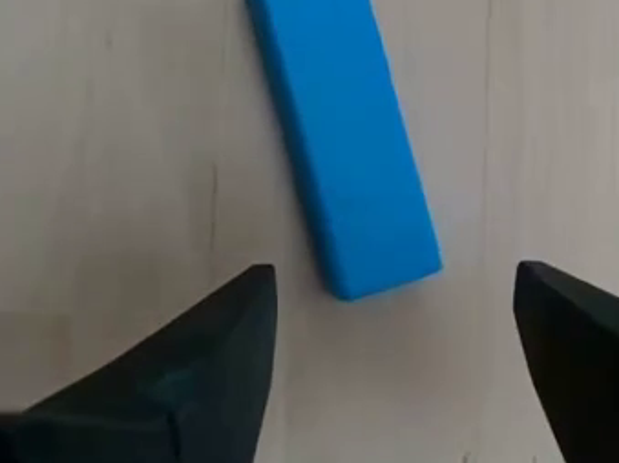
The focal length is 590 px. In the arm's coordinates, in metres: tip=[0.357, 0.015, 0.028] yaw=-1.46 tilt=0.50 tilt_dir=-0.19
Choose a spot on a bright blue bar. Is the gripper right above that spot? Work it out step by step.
Bright blue bar: at (344, 143)
Going straight down, the gripper lands at: (372, 298)
Gap right in the image ≈ -0.006 m
Gap up in the image ≈ 0.033 m
Image right, in the arm's axes = (cos(yaw), sin(yaw)) = (cos(-1.46), sin(-1.46)) = (0.111, -0.994)
Image up, in the arm's axes = (-sin(yaw), cos(yaw)) = (0.994, 0.111)
Move = gap right × image right + gap up × image up = -0.006 × (0.111, -0.994) + 0.033 × (0.994, 0.111) = (0.032, 0.010) m
Goal = tip + move = (0.357, 0.015) + (0.032, 0.010) = (0.389, 0.025) m
Distance to move = √(0.032² + 0.010²) = 0.034 m
Lined up (within 0.02 m)? 0.034 ≥ 0.02, so no
